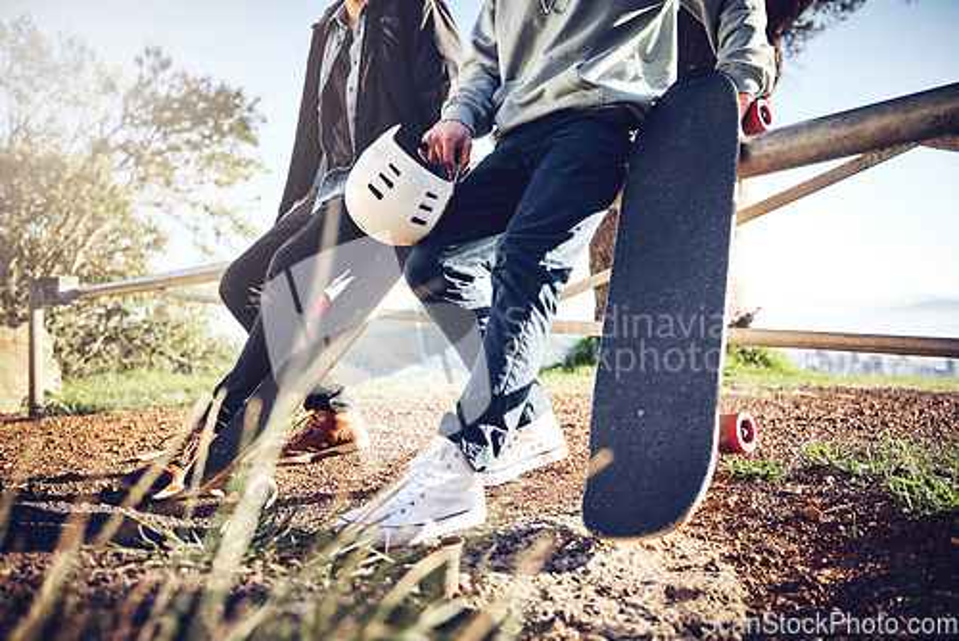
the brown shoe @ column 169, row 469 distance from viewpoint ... 1582 mm
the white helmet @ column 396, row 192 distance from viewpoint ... 1455 mm
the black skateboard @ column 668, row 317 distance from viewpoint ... 1261 mm
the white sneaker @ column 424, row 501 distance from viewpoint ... 1199 mm
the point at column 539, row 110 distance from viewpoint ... 1405 mm
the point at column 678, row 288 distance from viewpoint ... 1268 mm
